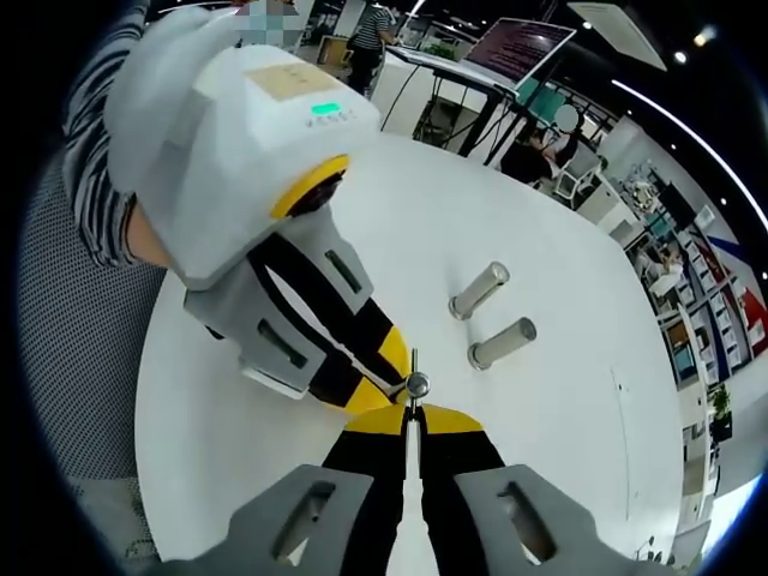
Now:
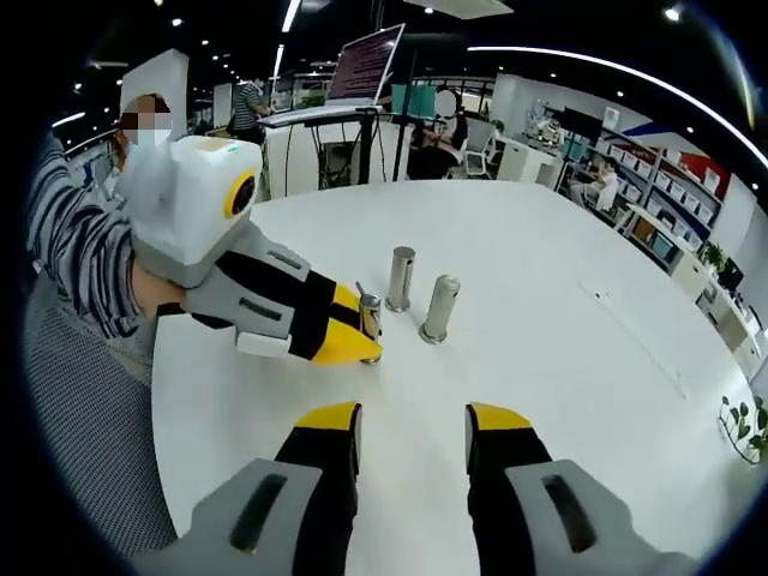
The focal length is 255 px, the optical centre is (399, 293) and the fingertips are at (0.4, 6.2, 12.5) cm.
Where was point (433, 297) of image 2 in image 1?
[505, 330]
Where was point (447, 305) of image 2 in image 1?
[514, 343]
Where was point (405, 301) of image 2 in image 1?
[469, 312]
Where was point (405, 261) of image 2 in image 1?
[496, 280]
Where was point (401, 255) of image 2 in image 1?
[496, 272]
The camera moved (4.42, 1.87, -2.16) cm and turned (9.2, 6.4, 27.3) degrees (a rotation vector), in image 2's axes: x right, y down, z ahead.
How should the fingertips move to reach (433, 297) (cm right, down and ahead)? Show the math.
In image 1: (505, 330)
Lens distortion: too large to triangulate
Estimated depth ≈ 20.8 cm
Right of the camera = (x − centre x) × depth ÷ focal length = (433 − 399) × 20.8 ÷ 255 = 2.8 cm
Down from the camera = (y − centre y) × depth ÷ focal length = (297 − 293) × 20.8 ÷ 255 = 0.3 cm
From the fingertips = (right, down, depth) − fingertips = (2.8, 0.3, 20.8) − (0.4, 6.2, 12.5) = (2.4, -5.9, 8.3) cm
Between the fingers? no
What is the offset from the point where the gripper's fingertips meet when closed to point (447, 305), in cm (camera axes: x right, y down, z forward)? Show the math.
In image 1: (514, 343)
Lens distortion: too large to triangulate
Estimated depth ≈ 20.1 cm
Right of the camera = (x − centre x) × depth ÷ focal length = (447 − 399) × 20.1 ÷ 255 = 3.8 cm
Down from the camera = (y − centre y) × depth ÷ focal length = (305 − 293) × 20.1 ÷ 255 = 0.9 cm
From the fingertips = (right, down, depth) − fingertips = (3.8, 0.9, 20.1) − (0.4, 6.2, 12.5) = (3.4, -5.3, 7.6) cm
Between the fingers? no
